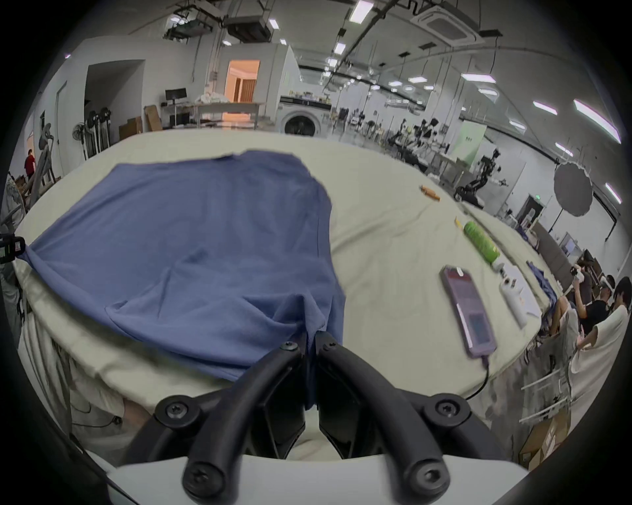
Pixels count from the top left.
How far is the spot at (400, 296) from me, looking through this camera?
=> The range from the camera to the spot at (400, 296) is 23.1 cm.
I'd like the distance from the camera to the spot at (231, 272).
=> From the viewpoint of this photo, the spot at (231, 272) is 19.8 cm away.
The spot at (197, 201) or the spot at (398, 99), which one's closer?
=> Depth-wise, of the spot at (398, 99) and the spot at (197, 201), the nearer is the spot at (197, 201).
Camera-to-spot at (426, 151) range?
=> From the look of it, the spot at (426, 151) is 397.7 cm from the camera.
Assess if the spot at (371, 97) is at a larger distance from the camera than the spot at (327, 158).
=> yes
So how far is the spot at (371, 97) from the spot at (327, 158)?
=> Going straight from the spot at (371, 97) to the spot at (327, 158) covers 795.9 cm.
Work out how far the spot at (400, 296) is from the spot at (231, 272).
=> The estimated distance from the spot at (231, 272) to the spot at (400, 296) is 21.5 cm.
